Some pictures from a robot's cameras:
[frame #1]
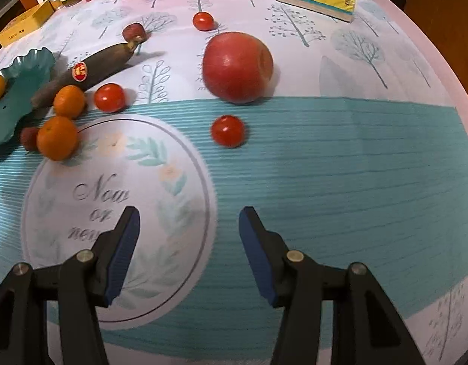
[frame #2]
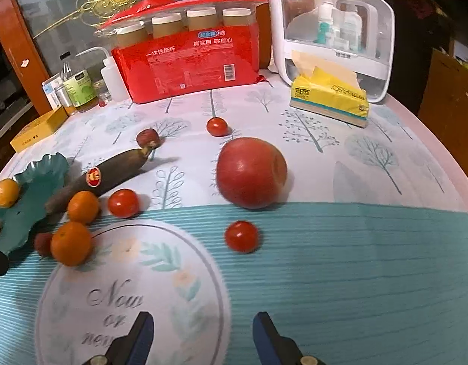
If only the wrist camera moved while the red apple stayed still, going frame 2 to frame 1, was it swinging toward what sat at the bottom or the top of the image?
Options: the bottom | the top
the bottom
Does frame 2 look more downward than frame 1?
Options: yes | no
no
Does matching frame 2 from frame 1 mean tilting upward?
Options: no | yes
yes
